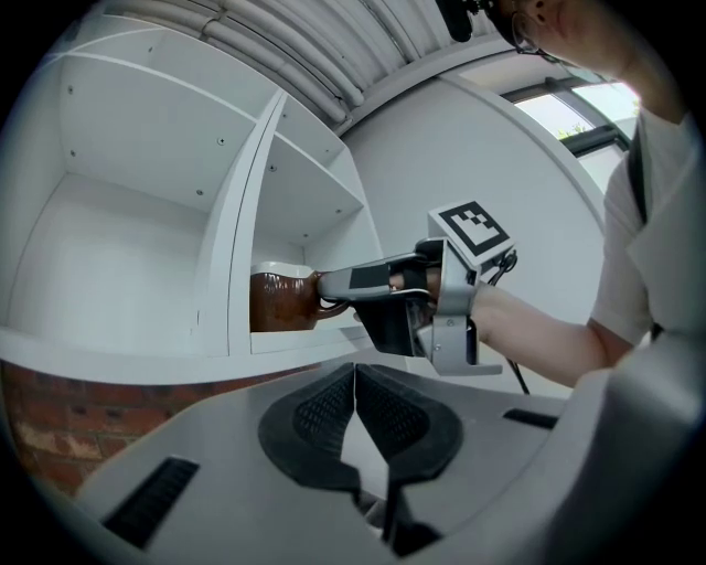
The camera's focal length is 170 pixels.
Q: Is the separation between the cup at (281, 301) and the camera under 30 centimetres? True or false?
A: True
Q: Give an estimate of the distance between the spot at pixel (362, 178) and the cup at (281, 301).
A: I get 102.4 centimetres.
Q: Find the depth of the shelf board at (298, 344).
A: Looks like 13.2 centimetres.
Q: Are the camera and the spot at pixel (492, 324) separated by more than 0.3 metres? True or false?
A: False
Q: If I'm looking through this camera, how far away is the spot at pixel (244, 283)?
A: It's 11.3 centimetres away.
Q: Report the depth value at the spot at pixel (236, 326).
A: The camera is 9.8 centimetres from the spot at pixel (236, 326).
